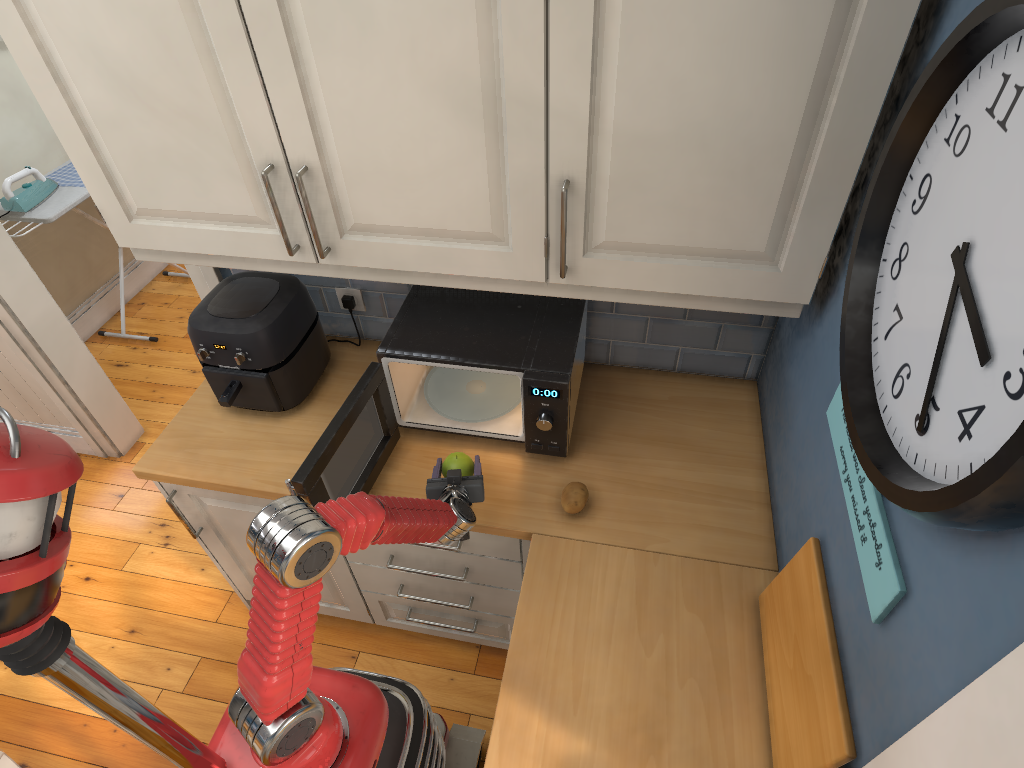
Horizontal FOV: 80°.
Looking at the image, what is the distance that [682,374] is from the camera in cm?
182.5

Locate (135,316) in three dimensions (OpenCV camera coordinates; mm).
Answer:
(-2285, -410, 3694)

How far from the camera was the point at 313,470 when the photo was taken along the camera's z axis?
1263 millimetres

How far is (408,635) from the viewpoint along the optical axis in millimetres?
2214

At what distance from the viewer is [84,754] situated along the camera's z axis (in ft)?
6.486

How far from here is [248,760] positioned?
1.199 m

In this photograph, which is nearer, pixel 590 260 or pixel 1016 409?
pixel 1016 409

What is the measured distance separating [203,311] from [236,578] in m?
0.969

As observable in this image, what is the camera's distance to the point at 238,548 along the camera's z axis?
1.911 m

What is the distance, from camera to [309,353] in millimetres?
1782

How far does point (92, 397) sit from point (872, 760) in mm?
3018

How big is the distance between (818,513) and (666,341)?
714 millimetres

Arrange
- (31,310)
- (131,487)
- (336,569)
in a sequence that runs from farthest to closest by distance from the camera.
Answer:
(131,487)
(31,310)
(336,569)

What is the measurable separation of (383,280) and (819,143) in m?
0.937

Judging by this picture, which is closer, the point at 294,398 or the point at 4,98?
the point at 294,398

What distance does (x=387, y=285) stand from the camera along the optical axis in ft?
5.977

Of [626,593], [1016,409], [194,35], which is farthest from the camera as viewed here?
[626,593]

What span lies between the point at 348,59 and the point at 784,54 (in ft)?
2.390

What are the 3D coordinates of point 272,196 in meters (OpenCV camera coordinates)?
(-0.500, -0.391, 1.269)

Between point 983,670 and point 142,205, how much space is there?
1.703m

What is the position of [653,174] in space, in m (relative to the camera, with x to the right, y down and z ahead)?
(0.259, -0.383, 1.113)

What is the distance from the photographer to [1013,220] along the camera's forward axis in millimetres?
622

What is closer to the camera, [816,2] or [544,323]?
[816,2]
